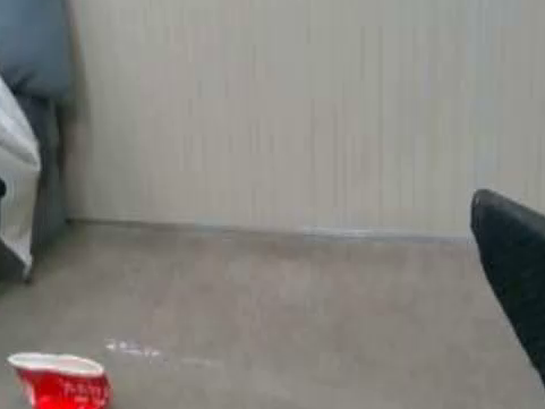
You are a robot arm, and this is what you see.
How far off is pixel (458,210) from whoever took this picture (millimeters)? The depth is 1180 millimeters.
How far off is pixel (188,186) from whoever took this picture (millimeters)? The depth is 1319 millimeters.
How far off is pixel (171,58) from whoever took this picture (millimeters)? The depth is 1252 millimeters.
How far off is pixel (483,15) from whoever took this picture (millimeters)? The depth is 1084 millimeters.
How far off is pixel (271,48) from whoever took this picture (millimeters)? The depth is 1191 millimeters.
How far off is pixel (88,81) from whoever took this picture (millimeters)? The depth is 1319 millimeters.
